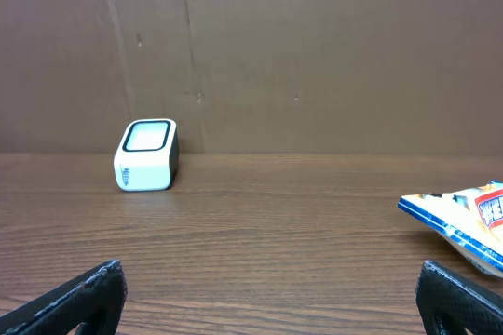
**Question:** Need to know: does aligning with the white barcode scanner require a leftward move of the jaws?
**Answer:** Yep

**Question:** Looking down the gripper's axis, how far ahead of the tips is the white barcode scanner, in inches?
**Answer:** 15.0

